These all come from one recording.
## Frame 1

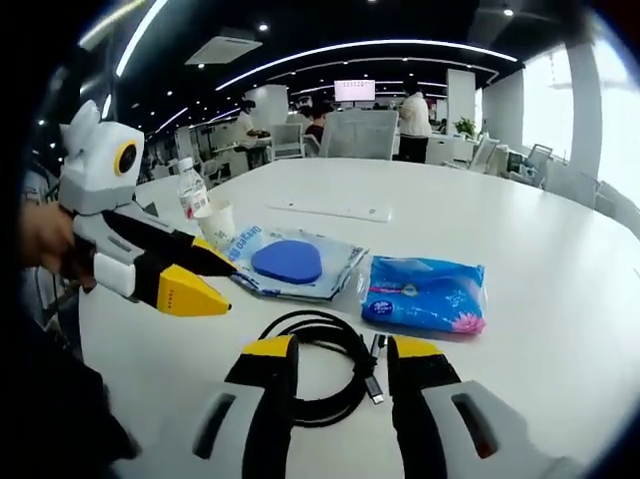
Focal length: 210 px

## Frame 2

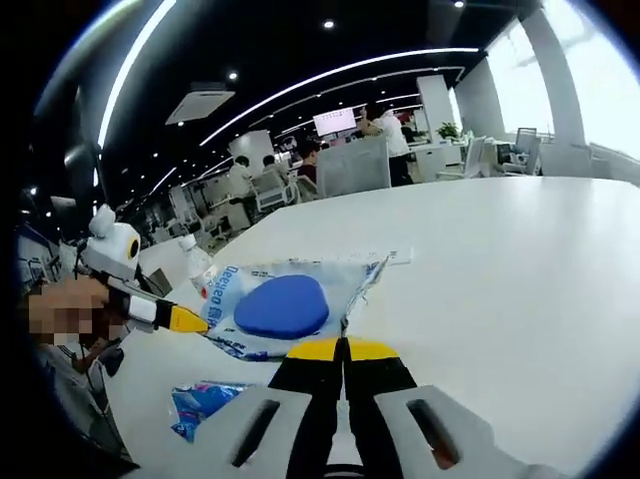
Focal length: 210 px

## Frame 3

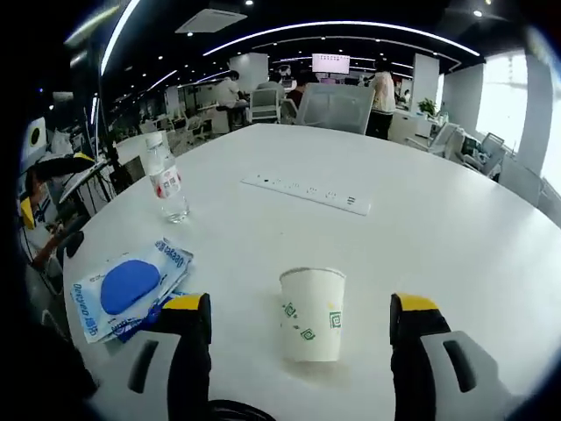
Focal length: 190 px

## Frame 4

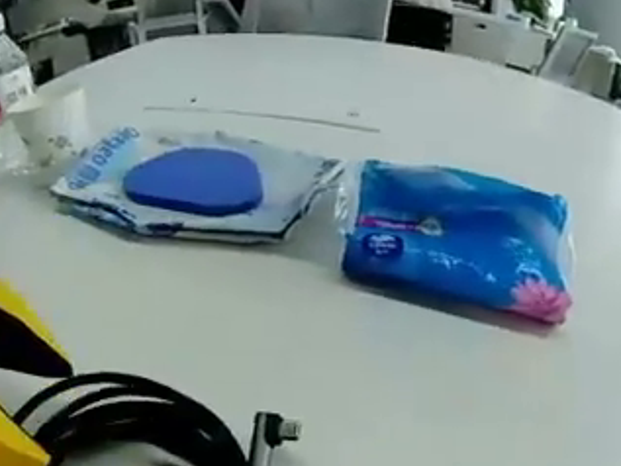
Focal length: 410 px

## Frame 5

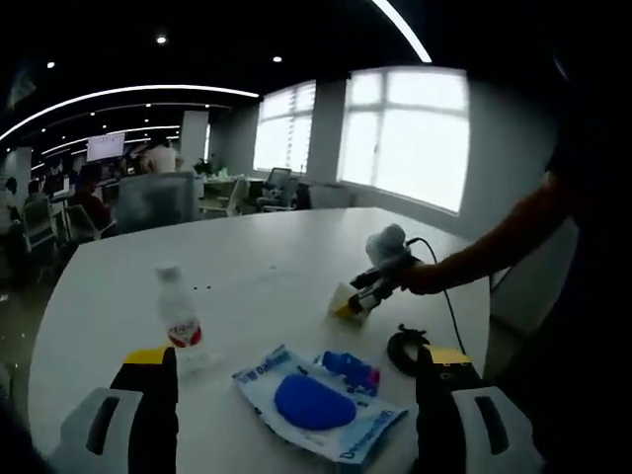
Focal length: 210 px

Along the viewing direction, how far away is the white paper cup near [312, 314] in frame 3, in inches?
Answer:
5.4
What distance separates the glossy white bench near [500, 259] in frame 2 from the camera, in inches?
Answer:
11.7
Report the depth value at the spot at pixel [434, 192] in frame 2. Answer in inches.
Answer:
28.8
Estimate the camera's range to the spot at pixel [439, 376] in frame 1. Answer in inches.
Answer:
2.6
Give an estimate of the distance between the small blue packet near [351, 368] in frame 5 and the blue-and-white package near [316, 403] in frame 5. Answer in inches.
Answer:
3.1
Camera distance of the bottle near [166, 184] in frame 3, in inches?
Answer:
10.6
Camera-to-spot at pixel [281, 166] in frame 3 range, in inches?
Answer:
19.7
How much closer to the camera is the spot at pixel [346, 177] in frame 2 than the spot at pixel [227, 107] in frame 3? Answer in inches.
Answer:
72.5
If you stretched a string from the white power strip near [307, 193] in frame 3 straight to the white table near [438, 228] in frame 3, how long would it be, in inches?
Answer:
11.5
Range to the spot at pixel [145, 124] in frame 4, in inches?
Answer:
17.4
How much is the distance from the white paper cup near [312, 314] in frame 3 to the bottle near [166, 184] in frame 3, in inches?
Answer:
12.1
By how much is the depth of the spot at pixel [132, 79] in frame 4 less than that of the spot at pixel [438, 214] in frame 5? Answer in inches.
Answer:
49.6
